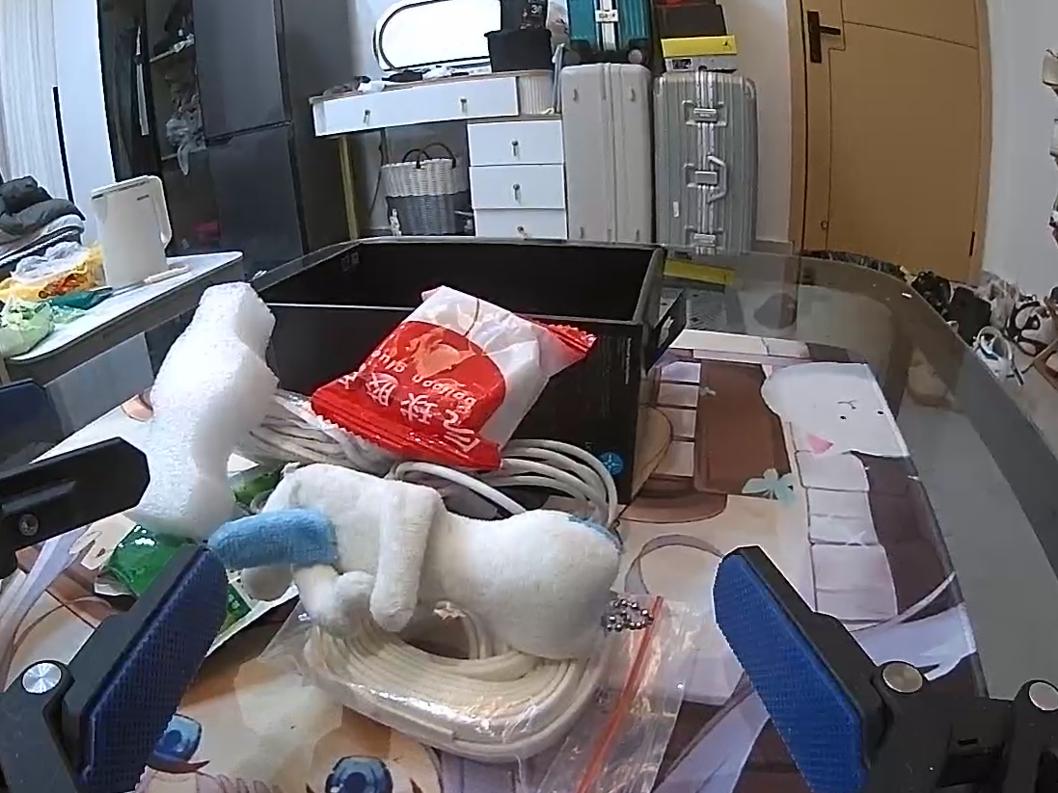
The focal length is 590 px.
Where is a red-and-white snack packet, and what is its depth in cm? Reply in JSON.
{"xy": [456, 375], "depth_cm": 17.6}
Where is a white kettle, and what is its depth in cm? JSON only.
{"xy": [130, 209], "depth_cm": 104.2}
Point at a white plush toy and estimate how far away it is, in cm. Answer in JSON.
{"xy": [215, 383], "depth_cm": 18.1}
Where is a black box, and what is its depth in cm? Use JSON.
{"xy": [376, 283], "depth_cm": 34.5}
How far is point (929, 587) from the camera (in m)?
0.15
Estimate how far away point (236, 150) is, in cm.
233.4
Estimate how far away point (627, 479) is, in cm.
22.0
